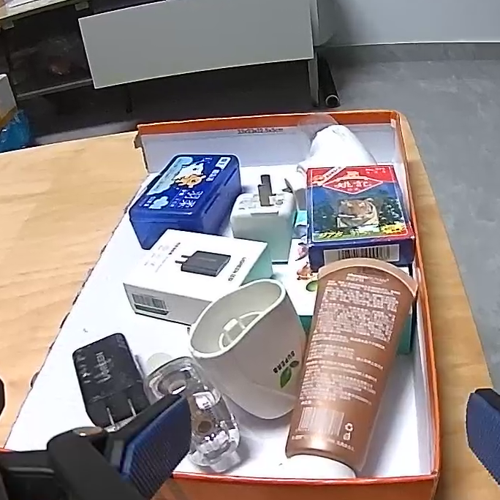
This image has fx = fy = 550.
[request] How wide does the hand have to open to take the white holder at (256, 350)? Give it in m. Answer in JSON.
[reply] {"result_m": 0.052}
